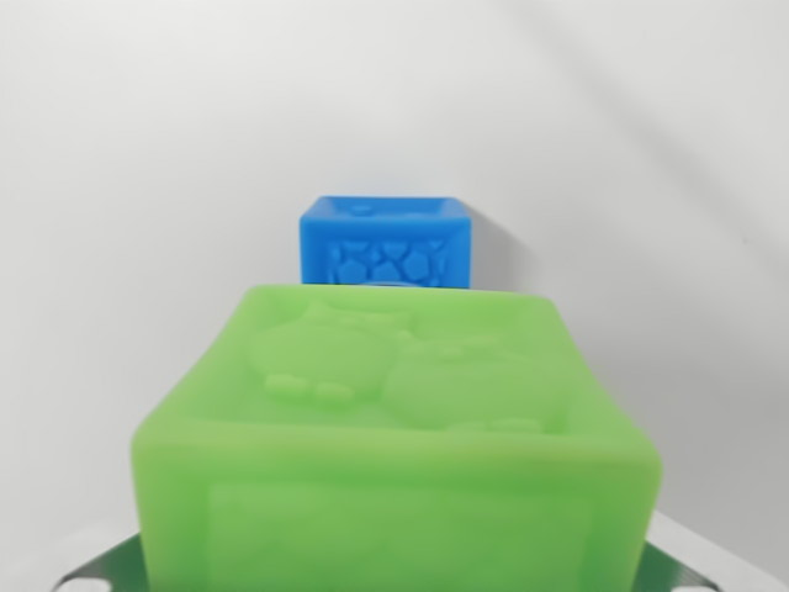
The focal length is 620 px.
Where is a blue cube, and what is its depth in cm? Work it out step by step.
Position in the image: (358, 239)
Endpoints: (301, 240), (470, 242)
Size in the image = sqrt((470 - 301)^2 + (242 - 240)^2) = 169 px
True size ≈ 5.2 cm
Distance from the camera = focal length * true size / size in the image = 620 * 5.2 / 169 = 19.1 cm
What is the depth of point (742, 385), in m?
0.260
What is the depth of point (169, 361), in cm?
25.5
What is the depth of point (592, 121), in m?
0.232
